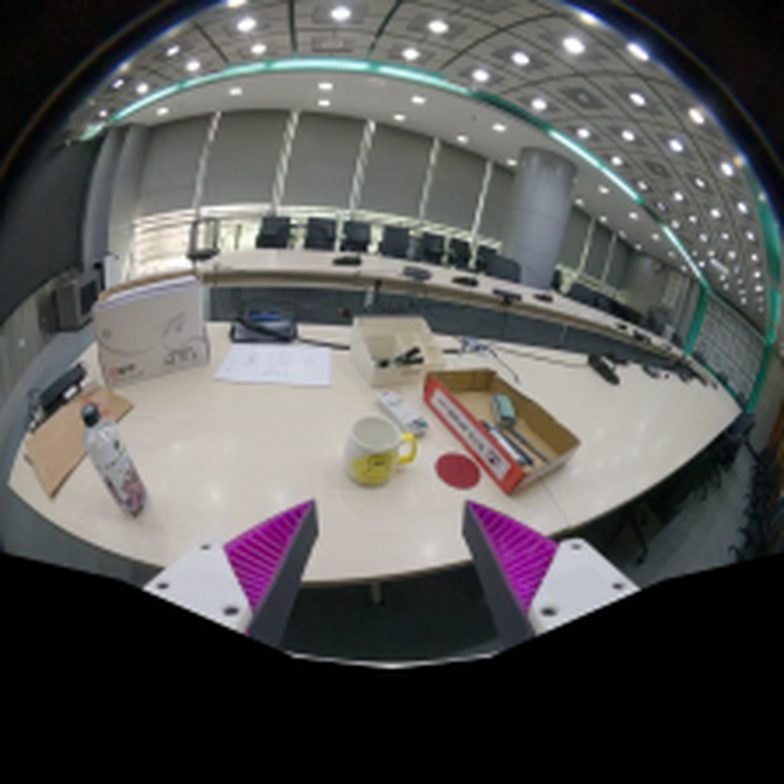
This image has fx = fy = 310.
Q1. Compute the position of the yellow mug relative to the camera in millimetres. Axis convention: x right, y down, z forward.
A1. [-21, 89, 452]

